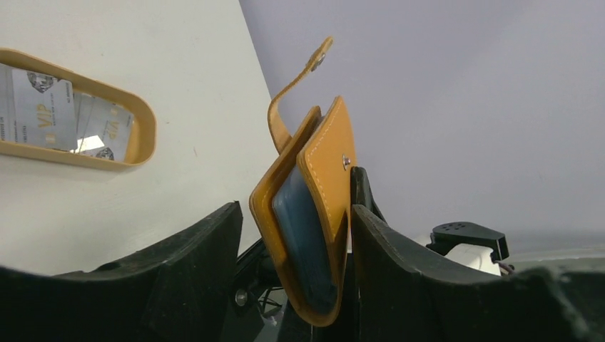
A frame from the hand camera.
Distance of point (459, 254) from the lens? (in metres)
0.397
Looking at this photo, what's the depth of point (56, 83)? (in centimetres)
35.7
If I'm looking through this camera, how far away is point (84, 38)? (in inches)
16.4
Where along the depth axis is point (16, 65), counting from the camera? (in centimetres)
33.0
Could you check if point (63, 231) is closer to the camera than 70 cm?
yes
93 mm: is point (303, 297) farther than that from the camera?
yes
